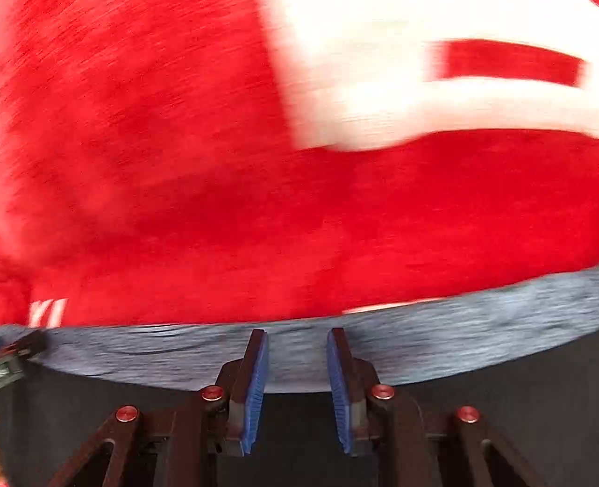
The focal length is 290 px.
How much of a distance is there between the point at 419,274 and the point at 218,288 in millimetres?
98

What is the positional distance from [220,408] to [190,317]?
0.076 metres

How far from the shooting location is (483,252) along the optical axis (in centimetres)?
11.9

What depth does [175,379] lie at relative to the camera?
0.433 feet

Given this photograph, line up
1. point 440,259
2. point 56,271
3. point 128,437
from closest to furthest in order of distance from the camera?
point 128,437 < point 440,259 < point 56,271

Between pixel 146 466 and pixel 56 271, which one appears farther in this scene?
pixel 56 271

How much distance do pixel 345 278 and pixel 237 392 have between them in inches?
2.83

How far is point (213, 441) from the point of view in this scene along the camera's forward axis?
6.1 centimetres

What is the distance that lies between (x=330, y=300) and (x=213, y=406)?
0.238 feet

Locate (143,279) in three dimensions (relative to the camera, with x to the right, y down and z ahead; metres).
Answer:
(-0.091, 0.020, 0.149)

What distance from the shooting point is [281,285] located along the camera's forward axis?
0.439 ft

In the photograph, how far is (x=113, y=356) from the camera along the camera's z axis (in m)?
0.140

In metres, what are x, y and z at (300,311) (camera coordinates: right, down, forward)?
(0.001, 0.031, 0.129)

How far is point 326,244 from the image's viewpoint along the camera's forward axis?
0.133m

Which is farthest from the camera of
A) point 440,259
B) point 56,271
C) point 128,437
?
point 56,271

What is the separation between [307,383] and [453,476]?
8.0cm

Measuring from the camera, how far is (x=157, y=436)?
0.191ft

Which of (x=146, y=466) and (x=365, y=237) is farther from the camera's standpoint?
(x=365, y=237)

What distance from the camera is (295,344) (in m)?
0.120

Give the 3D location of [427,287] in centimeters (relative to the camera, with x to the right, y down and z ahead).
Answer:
(5.8, 1.9, 12.1)

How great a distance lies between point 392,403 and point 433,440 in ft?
0.055

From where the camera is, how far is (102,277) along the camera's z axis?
0.519 ft

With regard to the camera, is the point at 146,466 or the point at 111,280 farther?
the point at 111,280
